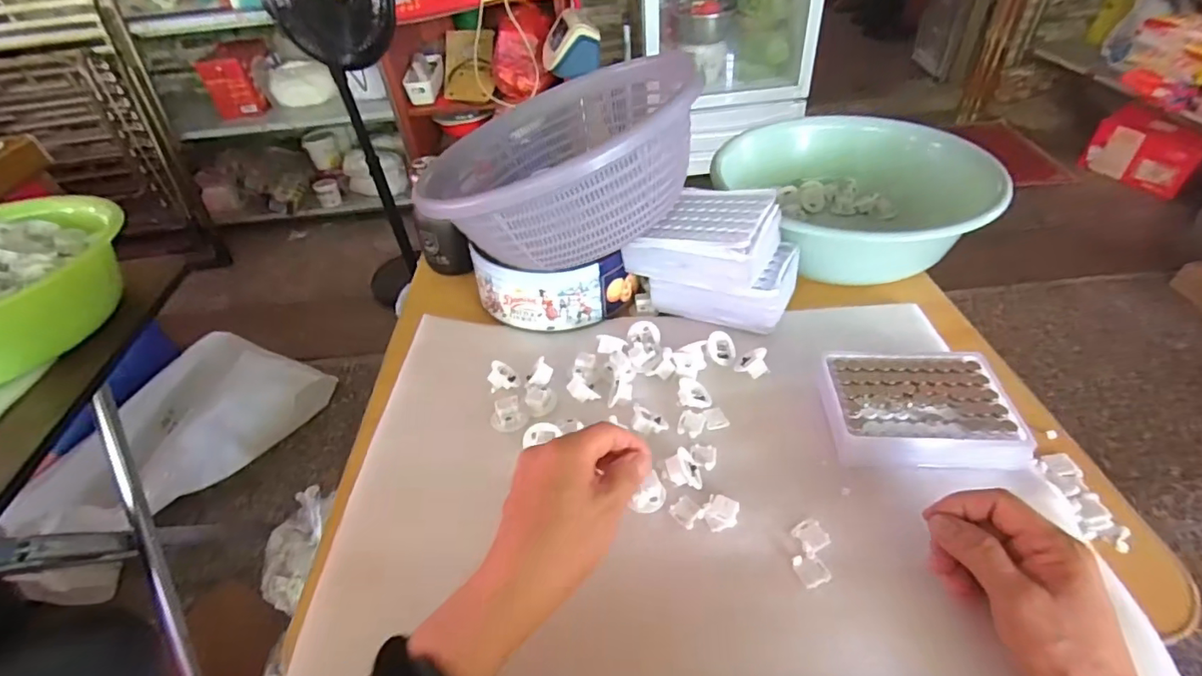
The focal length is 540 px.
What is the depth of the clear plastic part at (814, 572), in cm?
35.8
